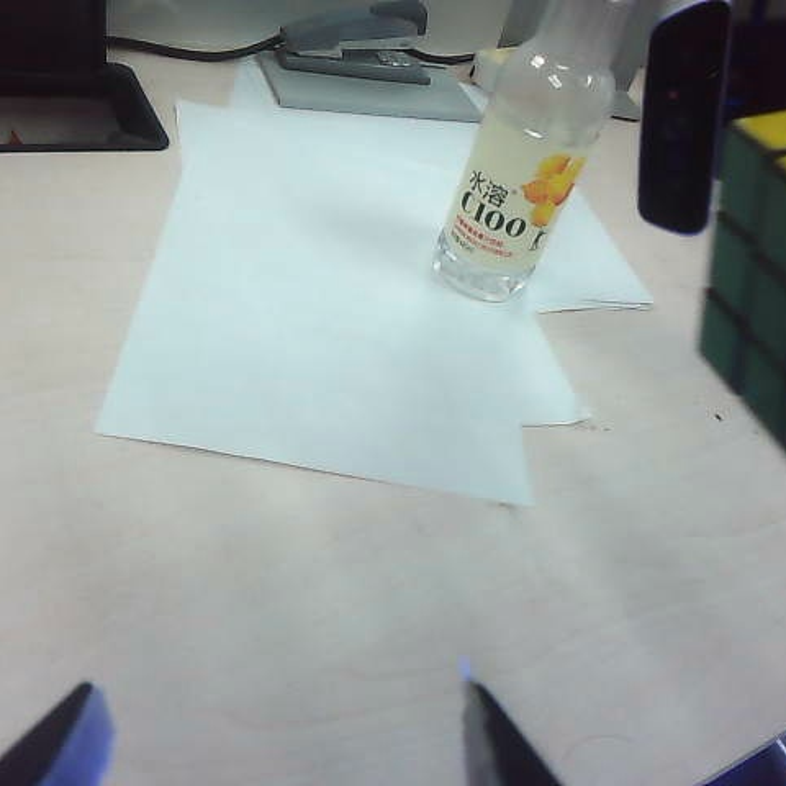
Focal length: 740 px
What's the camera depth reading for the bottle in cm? 38.6 centimetres
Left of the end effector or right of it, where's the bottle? right
